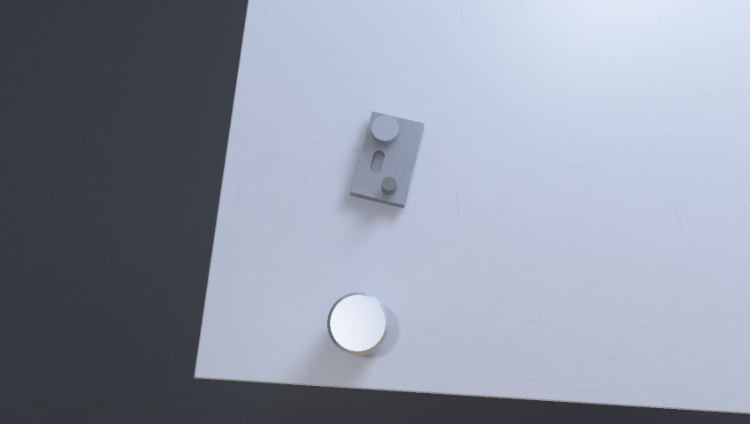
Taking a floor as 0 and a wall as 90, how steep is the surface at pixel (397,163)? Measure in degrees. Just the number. 0
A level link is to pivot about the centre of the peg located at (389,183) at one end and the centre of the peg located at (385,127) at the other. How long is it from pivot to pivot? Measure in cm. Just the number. 9
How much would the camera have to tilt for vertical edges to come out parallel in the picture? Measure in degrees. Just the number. 75
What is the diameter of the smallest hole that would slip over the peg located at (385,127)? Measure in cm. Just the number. 4
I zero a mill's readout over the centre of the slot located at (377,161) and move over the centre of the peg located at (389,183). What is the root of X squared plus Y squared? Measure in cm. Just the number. 5
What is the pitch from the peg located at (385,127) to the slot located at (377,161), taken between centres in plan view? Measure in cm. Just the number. 5
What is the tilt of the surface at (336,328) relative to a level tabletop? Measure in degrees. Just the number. 0
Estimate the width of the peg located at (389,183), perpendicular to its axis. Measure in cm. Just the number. 2
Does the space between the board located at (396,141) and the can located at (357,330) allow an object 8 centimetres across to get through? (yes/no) yes
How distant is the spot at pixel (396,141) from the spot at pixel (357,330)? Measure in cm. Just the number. 30
